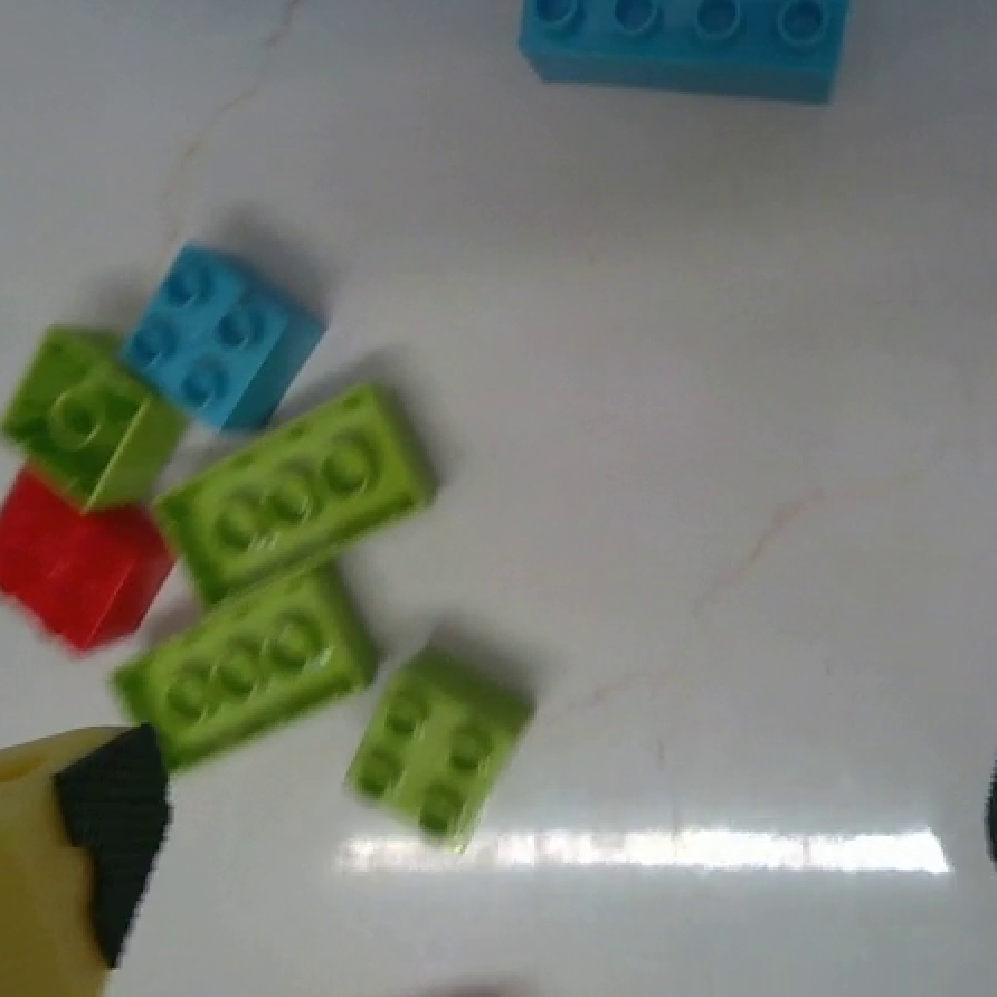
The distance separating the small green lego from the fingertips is four inches.
